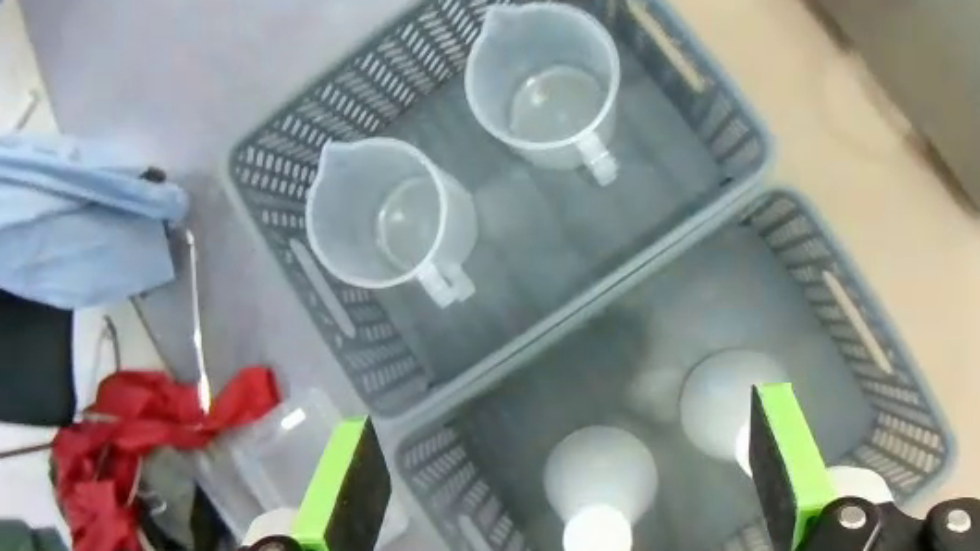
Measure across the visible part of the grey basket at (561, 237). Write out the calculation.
Real size ~ 30.4 cm
Edges: (297, 291), (687, 31)
Size in pixels = sqrt((687 - 297)**2 + (291 - 31)**2) = 469 px
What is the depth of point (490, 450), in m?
0.505
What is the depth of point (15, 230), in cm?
102.0
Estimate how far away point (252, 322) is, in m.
1.552
